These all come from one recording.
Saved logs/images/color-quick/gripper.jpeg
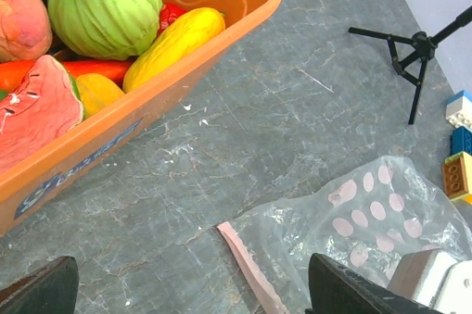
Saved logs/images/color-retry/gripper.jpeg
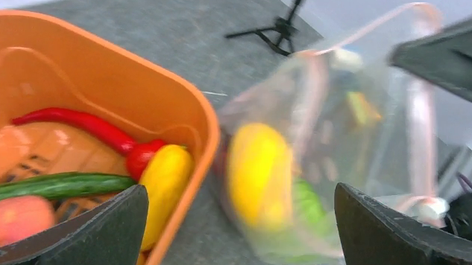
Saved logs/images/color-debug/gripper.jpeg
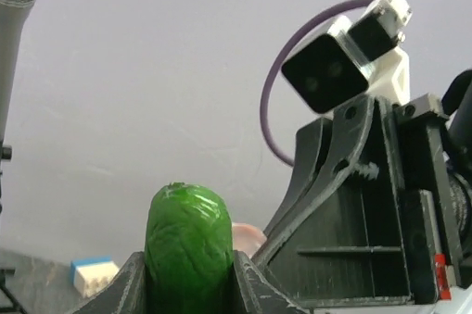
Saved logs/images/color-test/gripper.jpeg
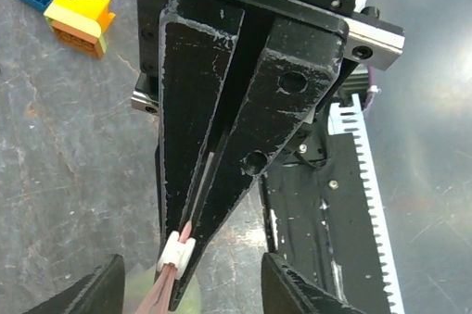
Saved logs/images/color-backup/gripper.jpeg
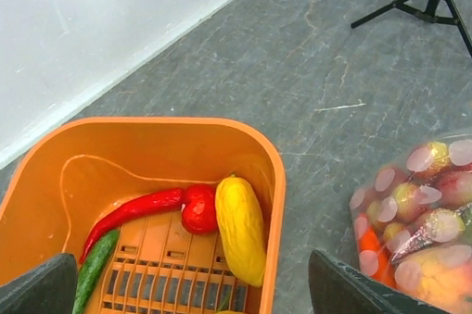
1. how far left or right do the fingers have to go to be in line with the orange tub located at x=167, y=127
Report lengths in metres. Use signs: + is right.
-0.025
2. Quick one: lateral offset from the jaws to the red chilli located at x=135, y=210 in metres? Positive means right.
-0.073
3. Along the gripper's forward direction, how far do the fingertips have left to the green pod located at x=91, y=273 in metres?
0.168
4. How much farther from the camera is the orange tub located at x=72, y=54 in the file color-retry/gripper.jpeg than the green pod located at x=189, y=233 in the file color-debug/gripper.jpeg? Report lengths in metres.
0.240
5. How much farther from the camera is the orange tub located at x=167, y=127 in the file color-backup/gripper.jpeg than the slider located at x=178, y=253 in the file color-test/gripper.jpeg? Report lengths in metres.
0.254
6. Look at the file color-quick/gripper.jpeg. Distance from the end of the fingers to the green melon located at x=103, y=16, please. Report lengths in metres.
0.238
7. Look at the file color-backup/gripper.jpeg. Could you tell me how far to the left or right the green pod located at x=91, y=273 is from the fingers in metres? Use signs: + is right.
-0.123
